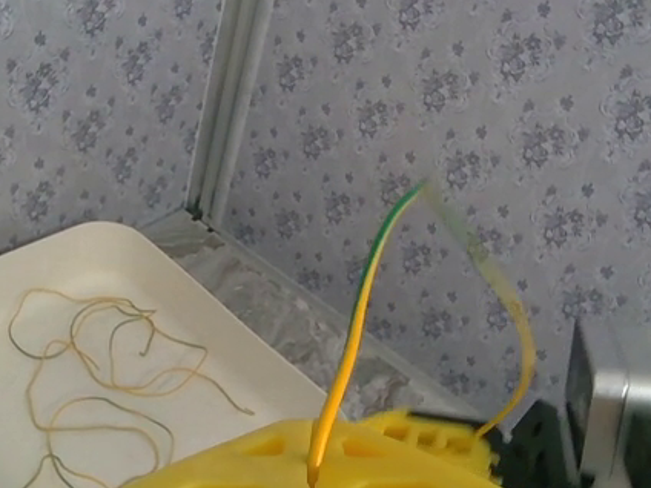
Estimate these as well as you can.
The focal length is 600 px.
The surface at (608, 201) lies at roughly 57.6 centimetres from the camera.
The surface at (547, 435) lies at roughly 23.9 centimetres from the camera.
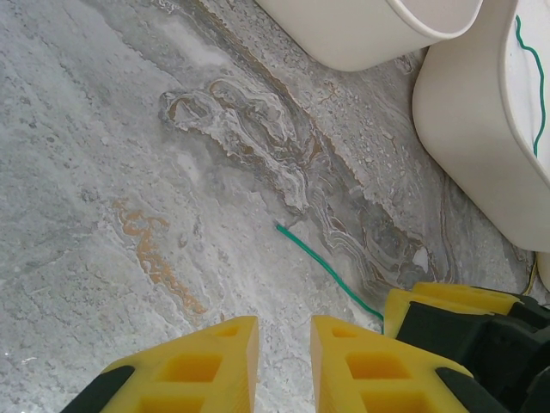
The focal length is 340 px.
The surface at (26, 97) lies at roughly 13.9 centimetres from the camera.
The surface at (83, 244) lies at roughly 14.8 centimetres from the camera.
